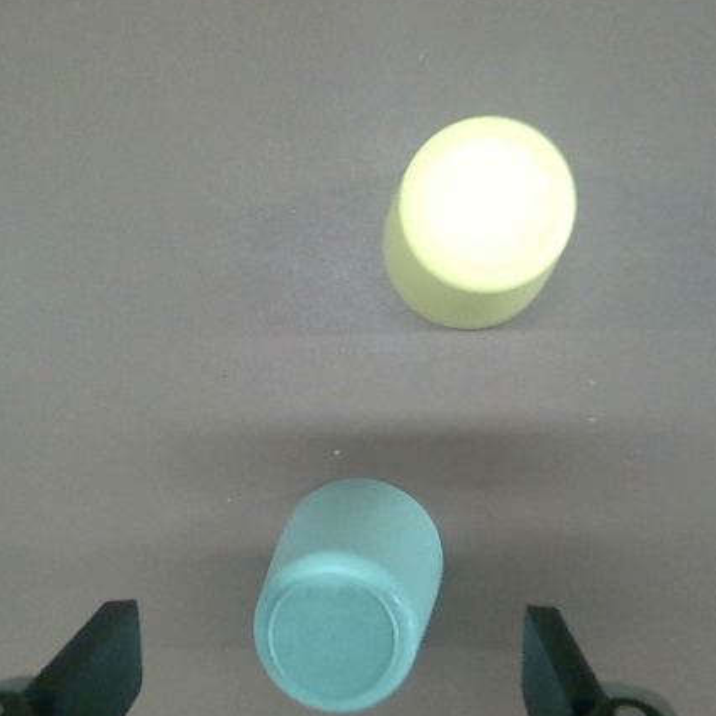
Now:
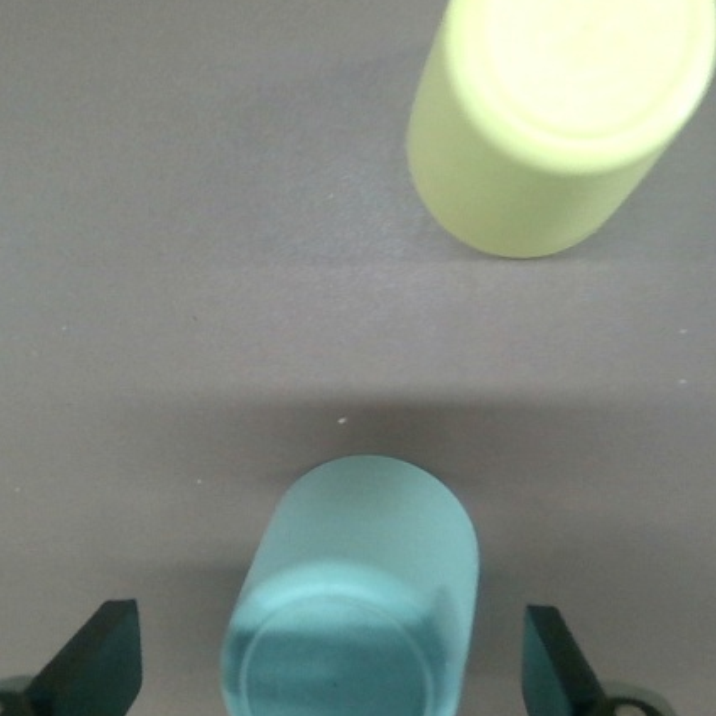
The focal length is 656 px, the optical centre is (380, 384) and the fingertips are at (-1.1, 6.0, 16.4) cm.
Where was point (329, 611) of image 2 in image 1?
[329, 587]
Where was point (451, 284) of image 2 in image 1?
[418, 349]
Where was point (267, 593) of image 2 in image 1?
[285, 575]
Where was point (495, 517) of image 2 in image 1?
[455, 523]
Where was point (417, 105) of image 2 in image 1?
[388, 224]
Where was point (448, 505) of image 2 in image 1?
[418, 515]
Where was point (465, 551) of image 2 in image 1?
[429, 548]
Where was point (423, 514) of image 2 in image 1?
[399, 521]
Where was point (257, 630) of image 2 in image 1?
[278, 600]
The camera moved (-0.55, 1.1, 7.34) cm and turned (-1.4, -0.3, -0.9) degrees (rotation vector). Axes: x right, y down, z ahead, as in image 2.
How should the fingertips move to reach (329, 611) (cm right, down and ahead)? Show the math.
In image 1: (329, 587)
Lens distortion: small
Without the rotation = (329, 587) rotated by (1.4, 0.3, 0.9) degrees = (330, 569)
Shift in y = 569 − 611 = -42 px
Pixels from centre = 569 − 384 = 185 px
Depth = (focal length × move down − pixels from centre × move ahead) ÷ shift = (656 × 1.1 − 185 × 7.34) ÷ (-42) = (721.6 − 1357.9) ÷ (-42) = -636.3 ÷ (-42) = 15.1 cm
Right of the camera = (x − centre x) × depth ÷ focal length = (329 − 380) × 15.1 ÷ 656 = -1.2 cm
Down from the camera = (y − centre y) × depth ÷ focal length = (611 − 384) × 15.1 ÷ 656 = 5.2 cm
From the fingertips = (right, down, depth) − fingertips = (-1.2, 5.2, 15.1) − (-1.1, 6.0, 16.4) = (-0.1, -0.8, -1.3) cm
Between the fingers? yes
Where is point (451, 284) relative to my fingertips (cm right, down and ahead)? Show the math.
In image 1: (418, 349)
Lens distortion: small
Without the rotation = (418, 349) rotated by (1.4, 0.3, 0.9) degrees = (422, 334)
Shift in y = 334 − 284 = 50 px
Pixels from centre = 334 − 384 = -50 px
Depth = (focal length × move down − pixels from centre × move ahead) ÷ shift = (656 × 1.1 − (-50) × 7.34) ÷ 50 = (721.6 − (-367)) ÷ 50 = 1088.6 ÷ 50 = 21.8 cm
Right of the camera = (x − centre x) × depth ÷ focal length = (451 − 380) × 21.8 ÷ 656 = 2.4 cm
Down from the camera = (y − centre y) × depth ÷ focal length = (284 − 384) × 21.8 ÷ 656 = -3.3 cm
From the fingertips = (right, down, depth) − fingertips = (2.4, -3.3, 21.8) − (-1.1, 6.0, 16.4) = (3.5, -9.3, 5.4) cm
Between the fingers? no
